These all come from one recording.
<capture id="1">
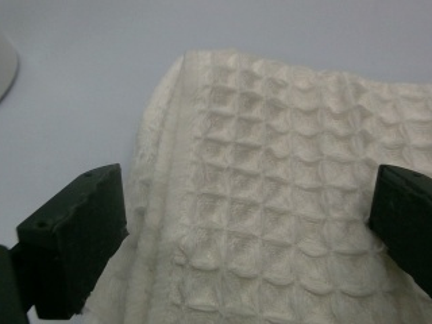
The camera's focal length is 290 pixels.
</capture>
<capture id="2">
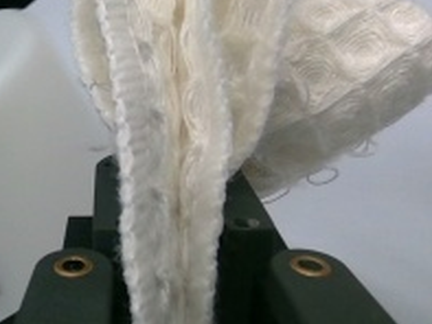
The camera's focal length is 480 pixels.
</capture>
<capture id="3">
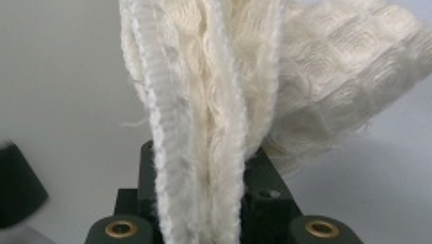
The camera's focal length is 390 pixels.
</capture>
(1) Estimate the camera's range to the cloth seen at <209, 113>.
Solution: Its depth is about 81 mm.
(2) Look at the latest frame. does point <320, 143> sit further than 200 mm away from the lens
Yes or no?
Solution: No
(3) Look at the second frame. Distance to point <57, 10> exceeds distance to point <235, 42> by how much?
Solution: Just about 379 mm.
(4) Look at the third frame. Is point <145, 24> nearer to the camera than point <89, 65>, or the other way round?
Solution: Closer: point <145, 24>
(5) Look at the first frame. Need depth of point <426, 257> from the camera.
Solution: I'd estimate 71 mm.
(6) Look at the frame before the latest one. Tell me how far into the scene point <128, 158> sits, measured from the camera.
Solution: Roughly 74 mm from the viewpoint.
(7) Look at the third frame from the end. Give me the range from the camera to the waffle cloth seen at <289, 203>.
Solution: The waffle cloth seen at <289, 203> sits about 95 mm away.
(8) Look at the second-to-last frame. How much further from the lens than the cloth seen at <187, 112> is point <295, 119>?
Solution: Something like 22 mm.
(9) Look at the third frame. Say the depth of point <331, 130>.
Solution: 114 mm or so.
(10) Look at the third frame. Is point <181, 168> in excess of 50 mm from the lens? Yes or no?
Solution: Yes
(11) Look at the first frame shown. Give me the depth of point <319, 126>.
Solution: I'd estimate 115 mm.
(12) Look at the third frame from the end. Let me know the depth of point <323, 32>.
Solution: Around 159 mm.
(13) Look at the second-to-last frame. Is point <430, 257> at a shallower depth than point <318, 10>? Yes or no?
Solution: No
